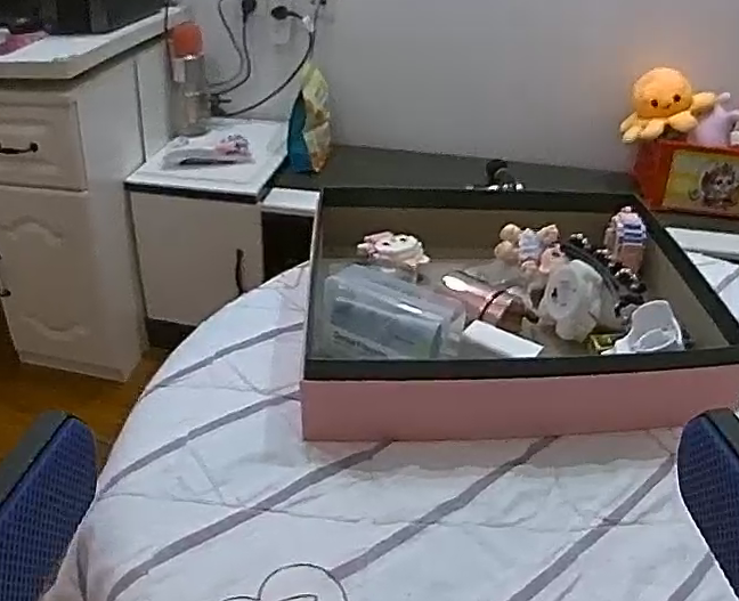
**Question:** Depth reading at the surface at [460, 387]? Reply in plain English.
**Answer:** From where the picture was taken, the surface at [460, 387] is about 1.3 feet away.

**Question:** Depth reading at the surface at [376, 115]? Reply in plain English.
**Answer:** From where the picture was taken, the surface at [376, 115] is about 5.3 feet away.

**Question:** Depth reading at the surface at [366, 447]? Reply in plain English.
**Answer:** From where the picture was taken, the surface at [366, 447] is about 1.3 feet away.

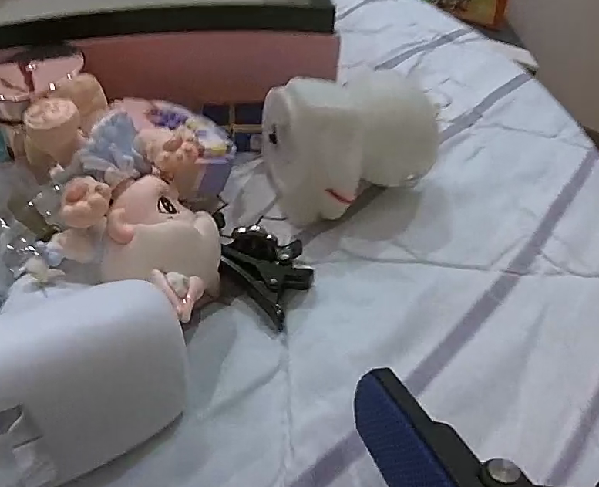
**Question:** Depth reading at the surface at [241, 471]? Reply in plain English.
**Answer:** From where the picture was taken, the surface at [241, 471] is about 0.4 feet away.

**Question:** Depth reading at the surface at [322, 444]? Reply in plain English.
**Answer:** From where the picture was taken, the surface at [322, 444] is about 0.4 feet away.

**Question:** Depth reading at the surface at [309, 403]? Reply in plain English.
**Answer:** From where the picture was taken, the surface at [309, 403] is about 0.4 feet away.

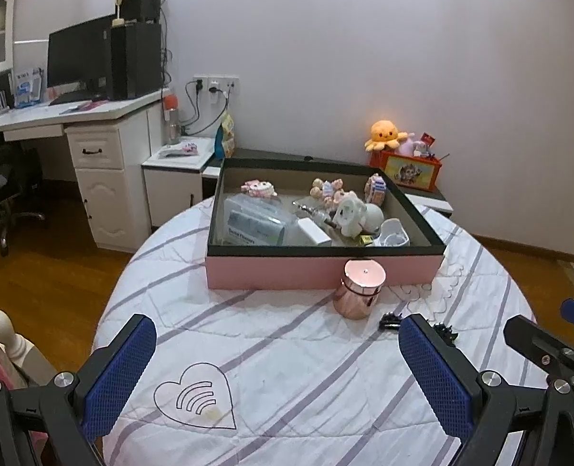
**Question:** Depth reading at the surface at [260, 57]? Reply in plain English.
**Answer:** From where the picture was taken, the surface at [260, 57] is about 4.1 feet away.

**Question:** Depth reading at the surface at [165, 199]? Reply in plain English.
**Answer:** From where the picture was taken, the surface at [165, 199] is about 4.3 feet away.

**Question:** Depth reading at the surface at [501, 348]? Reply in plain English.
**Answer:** From where the picture was taken, the surface at [501, 348] is about 0.8 feet away.

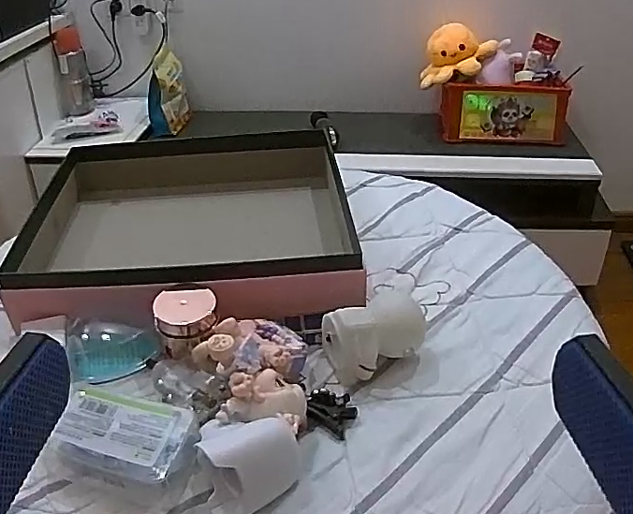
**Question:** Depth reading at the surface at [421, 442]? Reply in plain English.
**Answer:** From where the picture was taken, the surface at [421, 442] is about 1.1 feet away.

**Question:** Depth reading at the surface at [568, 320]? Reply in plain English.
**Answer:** From where the picture was taken, the surface at [568, 320] is about 1.4 feet away.

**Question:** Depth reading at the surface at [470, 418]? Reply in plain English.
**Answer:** From where the picture was taken, the surface at [470, 418] is about 1.1 feet away.

